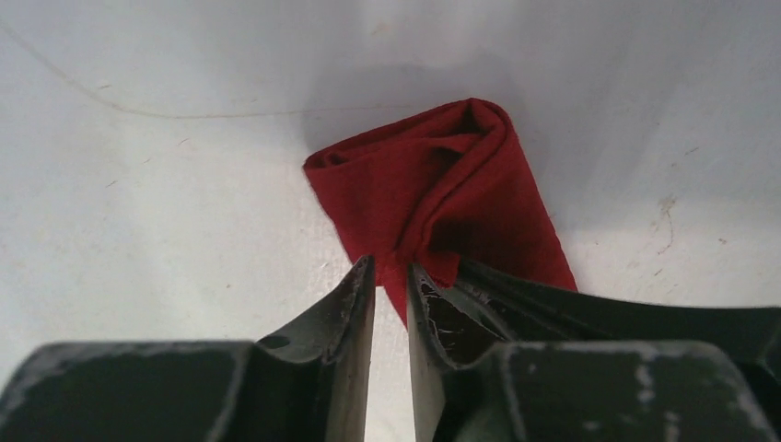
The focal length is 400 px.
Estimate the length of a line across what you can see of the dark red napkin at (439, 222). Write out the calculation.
True span: about 8.5 cm
Endpoints: (350, 258), (535, 184)
Apparent span = sqrt((535 - 350)^2 + (258 - 184)^2) = 199 px
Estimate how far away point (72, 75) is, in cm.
13.1
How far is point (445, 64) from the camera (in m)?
0.145
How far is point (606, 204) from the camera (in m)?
0.196
